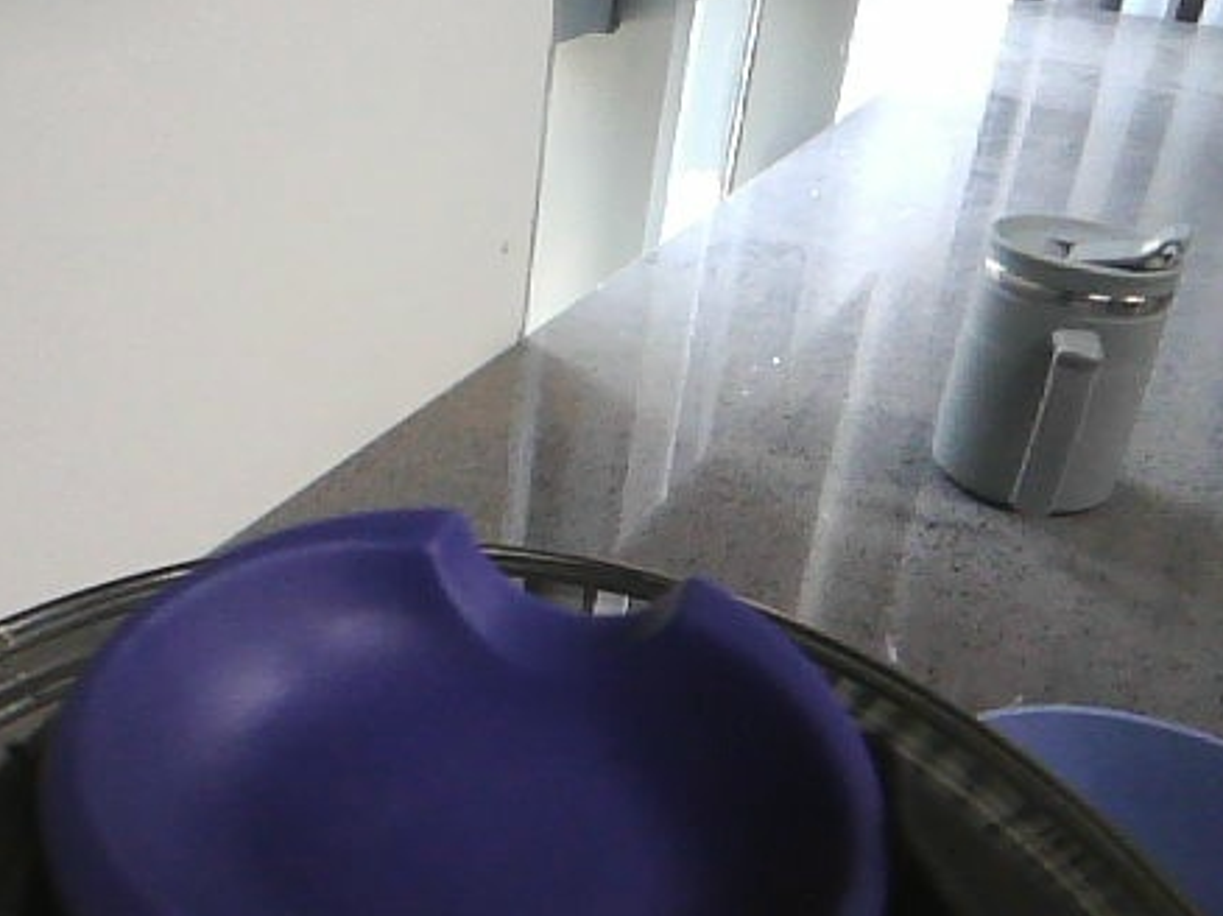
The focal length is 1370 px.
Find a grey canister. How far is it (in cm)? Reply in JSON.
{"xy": [1068, 314], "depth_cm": 60.5}
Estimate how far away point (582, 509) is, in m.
0.61
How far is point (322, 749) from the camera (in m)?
0.11
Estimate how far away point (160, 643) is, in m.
0.11
